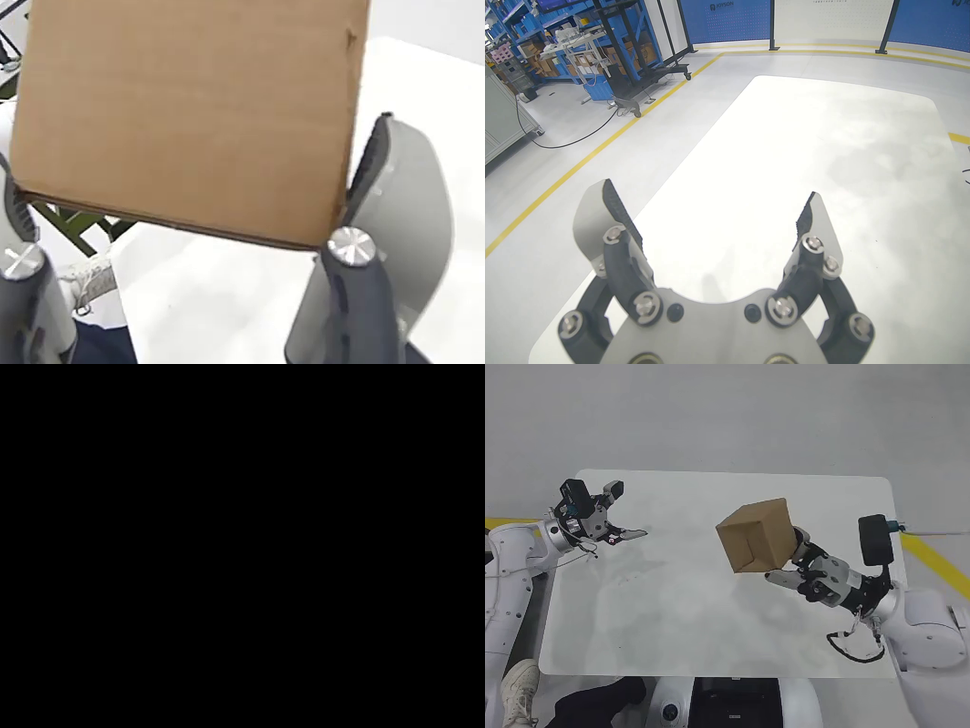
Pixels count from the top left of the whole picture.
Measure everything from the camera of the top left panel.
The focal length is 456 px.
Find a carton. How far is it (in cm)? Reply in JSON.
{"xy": [194, 49], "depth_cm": 9.9}
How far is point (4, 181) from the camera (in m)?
0.103
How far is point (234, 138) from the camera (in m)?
0.097
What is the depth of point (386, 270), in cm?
8.3
